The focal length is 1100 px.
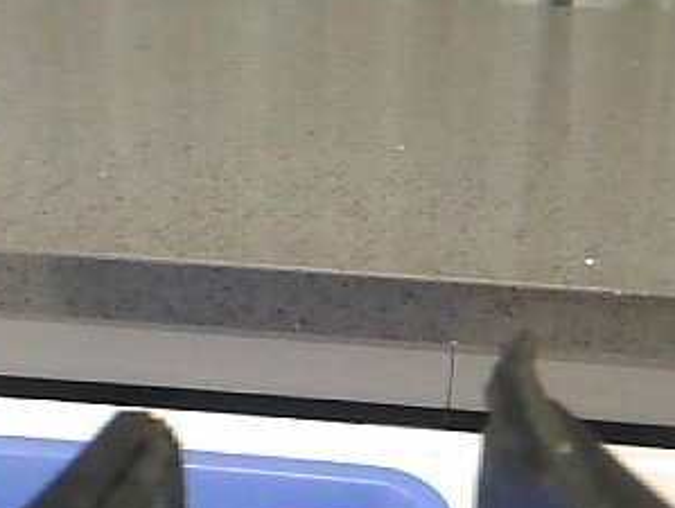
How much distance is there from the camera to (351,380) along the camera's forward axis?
631 millimetres

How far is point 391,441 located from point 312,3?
2.056 ft

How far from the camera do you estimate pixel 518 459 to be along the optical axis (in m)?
0.106

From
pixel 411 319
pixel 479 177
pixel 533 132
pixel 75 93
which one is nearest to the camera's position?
pixel 411 319

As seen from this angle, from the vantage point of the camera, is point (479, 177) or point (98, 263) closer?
point (98, 263)

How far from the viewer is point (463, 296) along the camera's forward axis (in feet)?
1.937

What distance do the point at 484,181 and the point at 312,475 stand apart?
0.253 metres

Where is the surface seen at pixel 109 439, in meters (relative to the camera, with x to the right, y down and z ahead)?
(-0.022, 0.018, 0.108)

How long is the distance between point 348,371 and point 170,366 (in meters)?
0.103

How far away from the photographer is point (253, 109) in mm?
825

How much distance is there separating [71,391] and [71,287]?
0.075m

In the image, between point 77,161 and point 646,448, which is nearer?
point 646,448

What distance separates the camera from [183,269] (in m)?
0.601

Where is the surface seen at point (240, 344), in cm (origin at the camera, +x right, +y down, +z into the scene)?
(-5.5, 5.1, 62.5)

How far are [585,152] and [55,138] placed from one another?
1.197ft

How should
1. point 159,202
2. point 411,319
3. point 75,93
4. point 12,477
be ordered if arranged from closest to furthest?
point 12,477 < point 411,319 < point 159,202 < point 75,93

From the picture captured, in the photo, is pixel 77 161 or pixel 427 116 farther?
pixel 427 116

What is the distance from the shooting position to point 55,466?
547mm

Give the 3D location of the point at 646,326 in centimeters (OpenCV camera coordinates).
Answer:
(16.3, 3.8, 58.6)

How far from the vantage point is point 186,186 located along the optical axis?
27.19 inches

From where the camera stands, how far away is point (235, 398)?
64.7cm

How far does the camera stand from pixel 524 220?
65.7 centimetres

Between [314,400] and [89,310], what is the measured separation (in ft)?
0.454
